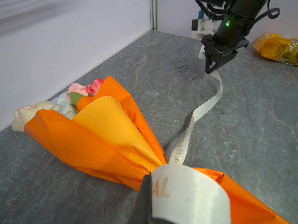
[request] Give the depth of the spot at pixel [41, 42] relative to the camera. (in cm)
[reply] 35.7 cm.
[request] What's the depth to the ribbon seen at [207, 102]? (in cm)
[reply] 34.5 cm.
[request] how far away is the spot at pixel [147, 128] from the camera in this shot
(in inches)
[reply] 9.8 in.
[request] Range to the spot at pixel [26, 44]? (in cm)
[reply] 33.5 cm.
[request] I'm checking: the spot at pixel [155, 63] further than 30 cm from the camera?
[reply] Yes.
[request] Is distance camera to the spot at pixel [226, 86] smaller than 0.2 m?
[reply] No.
